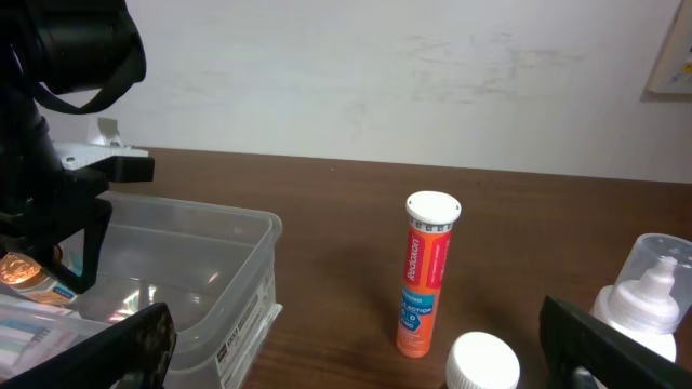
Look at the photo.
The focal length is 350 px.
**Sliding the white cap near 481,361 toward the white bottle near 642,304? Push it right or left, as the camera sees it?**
Right.

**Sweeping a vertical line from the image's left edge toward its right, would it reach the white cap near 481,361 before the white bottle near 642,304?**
Yes.

